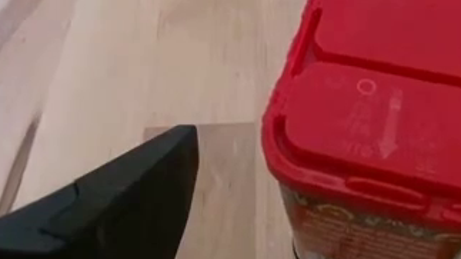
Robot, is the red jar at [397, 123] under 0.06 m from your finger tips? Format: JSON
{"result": true}
